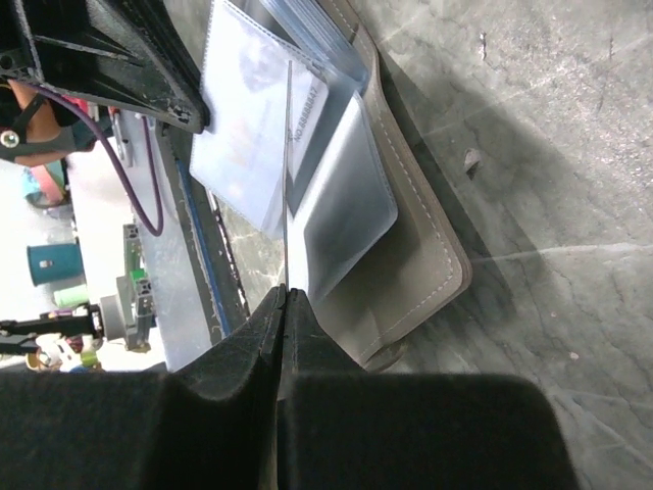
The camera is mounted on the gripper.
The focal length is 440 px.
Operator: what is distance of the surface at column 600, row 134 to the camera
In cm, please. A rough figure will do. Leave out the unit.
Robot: 9
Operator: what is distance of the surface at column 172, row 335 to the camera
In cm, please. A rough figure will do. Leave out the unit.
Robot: 65
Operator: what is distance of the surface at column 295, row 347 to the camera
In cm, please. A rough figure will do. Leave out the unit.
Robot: 9
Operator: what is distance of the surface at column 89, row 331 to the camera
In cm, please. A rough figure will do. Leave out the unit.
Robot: 105
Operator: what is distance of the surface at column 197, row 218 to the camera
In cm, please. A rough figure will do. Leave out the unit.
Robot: 41
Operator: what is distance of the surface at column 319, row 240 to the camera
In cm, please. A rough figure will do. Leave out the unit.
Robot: 17
